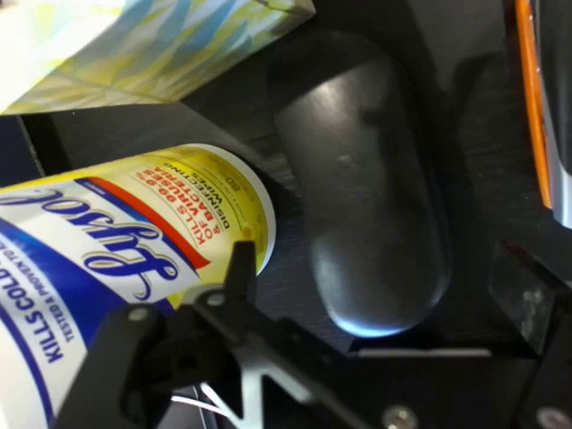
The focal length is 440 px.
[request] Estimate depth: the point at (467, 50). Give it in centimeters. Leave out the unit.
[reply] 22.4
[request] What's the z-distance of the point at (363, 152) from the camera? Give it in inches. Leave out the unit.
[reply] 8.4
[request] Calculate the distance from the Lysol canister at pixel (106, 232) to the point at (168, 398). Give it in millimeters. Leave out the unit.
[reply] 80
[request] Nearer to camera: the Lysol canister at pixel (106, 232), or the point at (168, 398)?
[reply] point at (168, 398)
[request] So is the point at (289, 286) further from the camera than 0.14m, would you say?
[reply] yes
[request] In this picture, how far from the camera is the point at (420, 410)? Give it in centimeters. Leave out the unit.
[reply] 7.4
